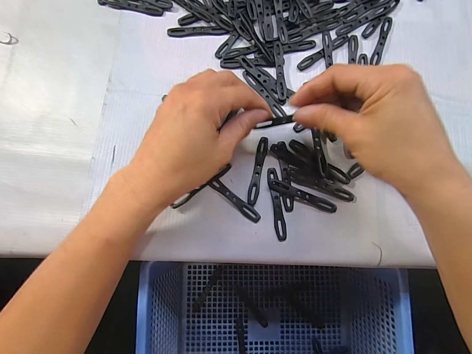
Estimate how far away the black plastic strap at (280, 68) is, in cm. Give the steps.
Endpoints: (277, 40), (283, 103)
Physical size ≈ 6.7 cm
Size in the image = √((283 - 277)² + (103 - 40)²) = 63 px
Focal length ≈ 250 px
Depth = focal length · physical size / size in the image = 250 · 6.7 / 63 = 26.6 cm
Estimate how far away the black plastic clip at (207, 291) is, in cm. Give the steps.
Endpoints: (221, 265), (193, 313)
Physical size ≈ 8.2 cm
Size in the image = √((221 - 193)² + (313 - 265)²) = 56 px
Depth = focal length · physical size / size in the image = 250 · 8.2 / 56 = 36.6 cm
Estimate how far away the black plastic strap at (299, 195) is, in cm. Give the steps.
Endpoints: (267, 182), (336, 210)
Physical size ≈ 7.1 cm
Size in the image = √((336 - 267)² + (210 - 182)²) = 74 px
Depth = focal length · physical size / size in the image = 250 · 7.1 / 74 = 24.0 cm
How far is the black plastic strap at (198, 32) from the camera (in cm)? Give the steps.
Endpoints: (166, 33), (228, 31)
Physical size ≈ 6.9 cm
Size in the image = √((228 - 166)² + (33 - 31)²) = 62 px
Depth = focal length · physical size / size in the image = 250 · 6.9 / 62 = 27.8 cm
